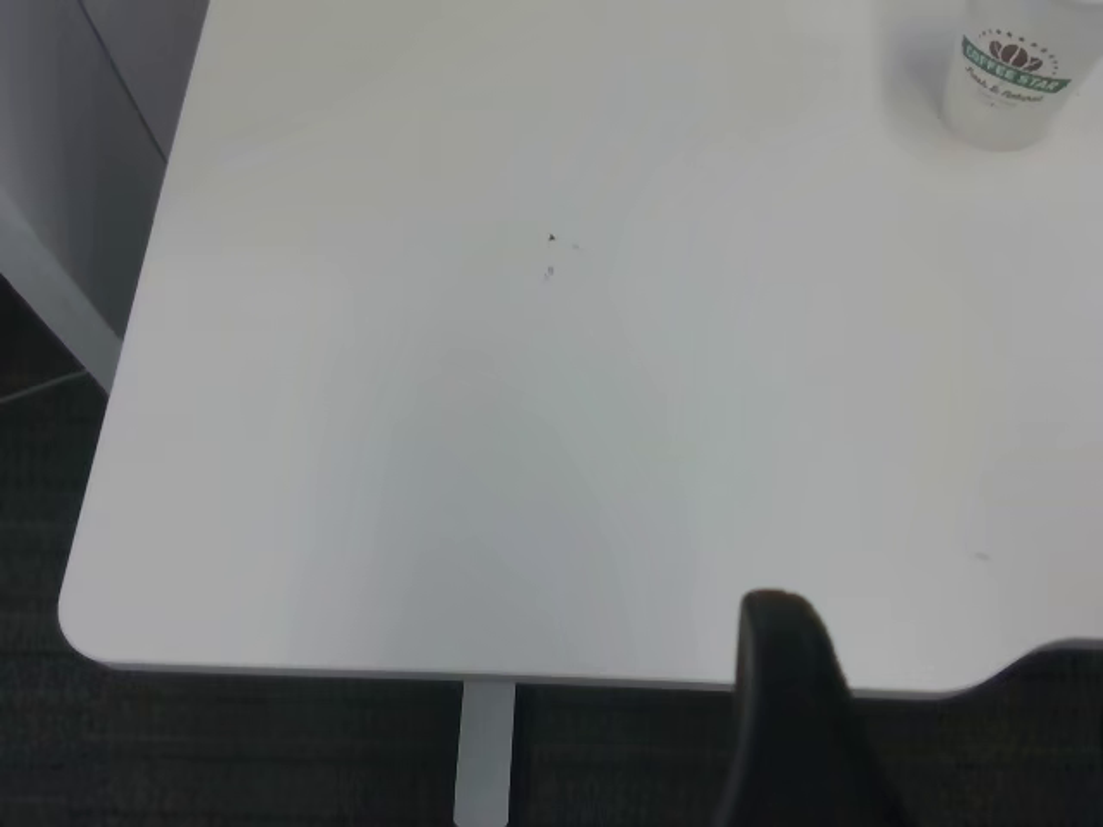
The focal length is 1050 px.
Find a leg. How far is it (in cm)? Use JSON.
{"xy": [485, 762], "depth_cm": 134.6}
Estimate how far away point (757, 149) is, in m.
0.585
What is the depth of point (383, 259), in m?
0.557
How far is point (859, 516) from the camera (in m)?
0.486
